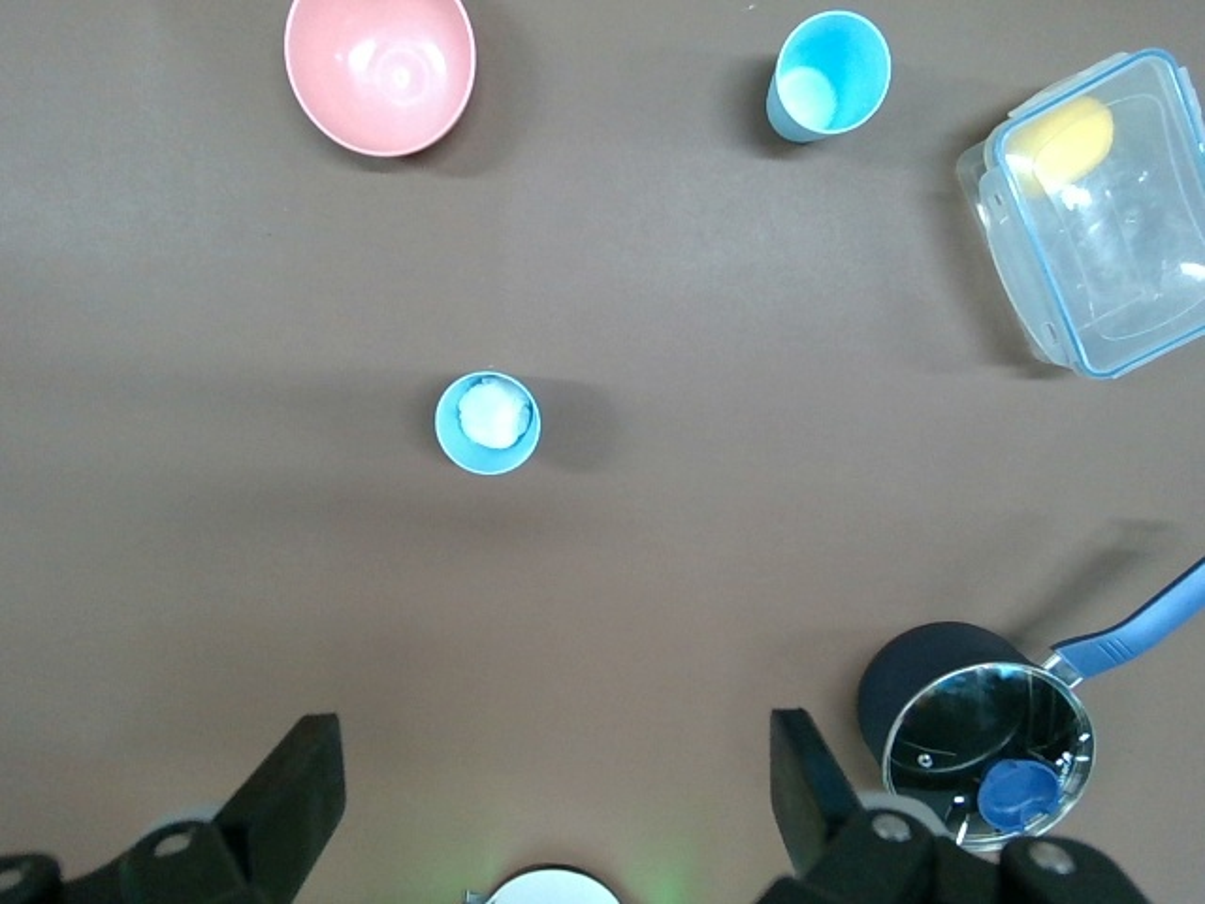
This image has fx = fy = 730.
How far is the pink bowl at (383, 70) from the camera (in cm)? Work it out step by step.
Actual span ≈ 13.0 cm
Edge pixels: (289, 78), (473, 78)
Span in the image = 473 - 289 = 184 px
Depth = focal length · actual span / span in the image = 730 · 13.0 / 184 = 51.6 cm
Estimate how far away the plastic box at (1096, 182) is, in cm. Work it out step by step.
Actual span ≈ 20.9 cm
Edge pixels: (1055, 84), (1167, 350)
Span in the image = √((1167 - 1055)² + (350 - 84)²) = 289 px
Depth = focal length · actual span / span in the image = 730 · 20.9 / 289 = 52.8 cm
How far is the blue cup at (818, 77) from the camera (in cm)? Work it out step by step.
Actual span ≈ 8.4 cm
Edge pixels: (774, 77), (889, 77)
Span in the image = 889 - 774 = 115 px
Depth = focal length · actual span / span in the image = 730 · 8.4 / 115 = 53.3 cm
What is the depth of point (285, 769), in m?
0.125
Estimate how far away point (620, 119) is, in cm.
56.3
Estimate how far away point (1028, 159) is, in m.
0.514
